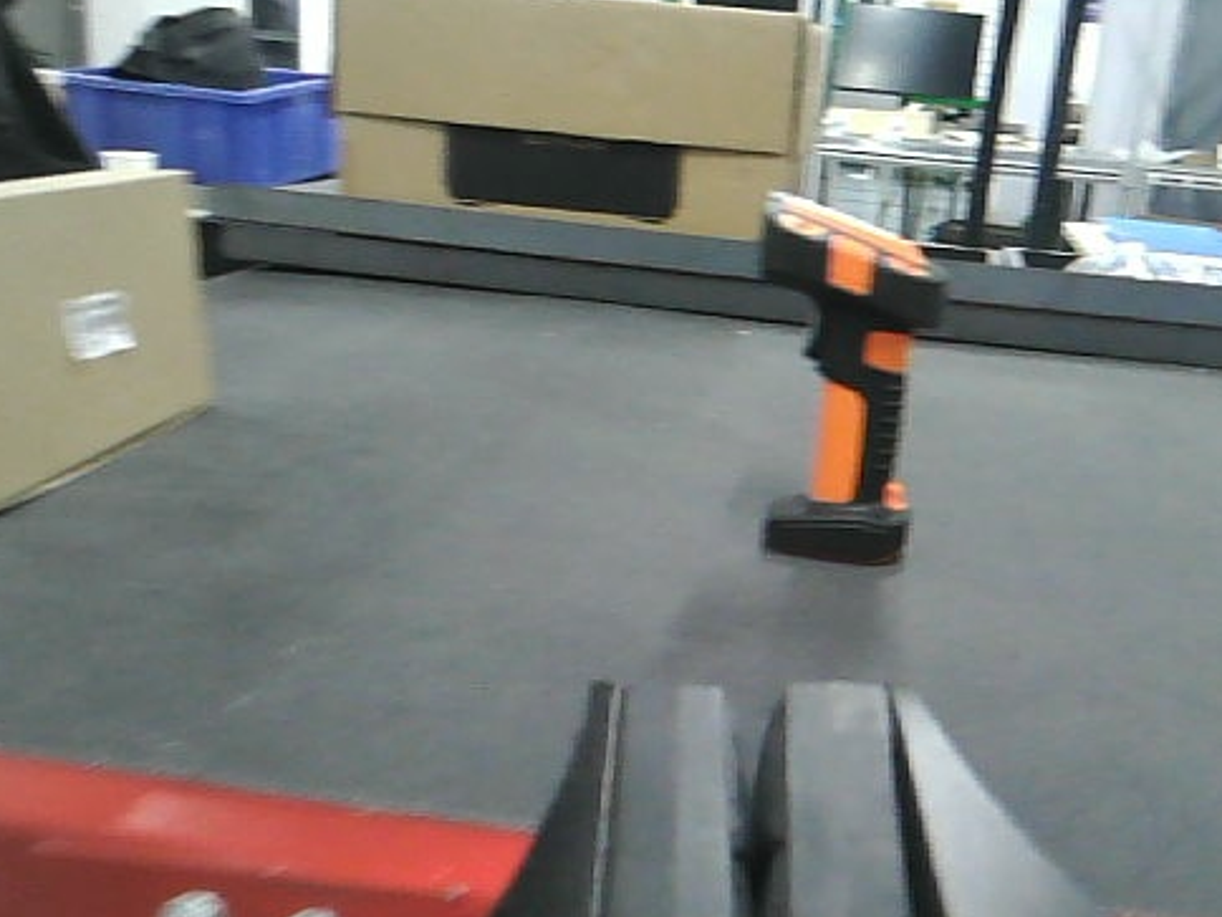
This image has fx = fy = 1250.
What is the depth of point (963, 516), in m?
0.736
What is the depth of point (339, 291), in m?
1.219
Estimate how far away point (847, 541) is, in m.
0.638
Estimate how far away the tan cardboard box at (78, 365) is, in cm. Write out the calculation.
Physical span ~ 16.0 cm
Edges: (78, 175), (78, 471)
Span in pixels = 471 - 175 = 296 px
Distance = focal length * physical span / span in pixels = 1250 * 16.0 / 296 = 67.6 cm
